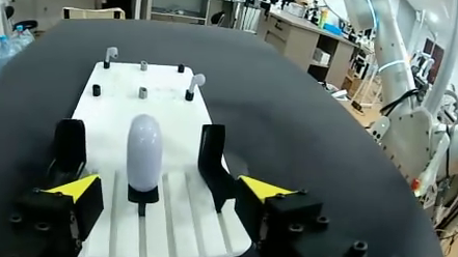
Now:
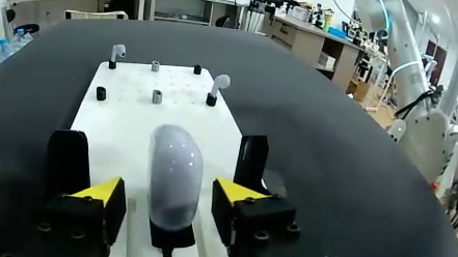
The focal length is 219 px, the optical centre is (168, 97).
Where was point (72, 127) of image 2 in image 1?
[73, 117]
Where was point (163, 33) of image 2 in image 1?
[155, 34]
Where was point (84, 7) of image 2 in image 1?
[82, 4]
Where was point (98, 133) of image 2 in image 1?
[93, 123]
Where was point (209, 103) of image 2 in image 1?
[187, 98]
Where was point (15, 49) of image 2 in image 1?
[14, 46]
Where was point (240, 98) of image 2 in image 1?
[218, 95]
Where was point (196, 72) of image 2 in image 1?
[180, 70]
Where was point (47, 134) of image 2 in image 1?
[51, 124]
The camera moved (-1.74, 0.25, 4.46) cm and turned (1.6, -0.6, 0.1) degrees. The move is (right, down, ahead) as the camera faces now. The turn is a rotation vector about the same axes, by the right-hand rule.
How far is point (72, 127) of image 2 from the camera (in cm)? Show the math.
Same point in image 1: (73, 117)
Lens distortion: too large to triangulate
Depth ≈ 18.4 cm
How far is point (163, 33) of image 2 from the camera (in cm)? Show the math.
Same point in image 1: (155, 34)
Lens distortion: small
Without the rotation = (155, 34) rotated by (-1.6, 0.6, -0.1) degrees = (157, 41)
Shift in y = 41 - 33 = 8 px, too small to triangulate
Depth ≈ 51.3 cm
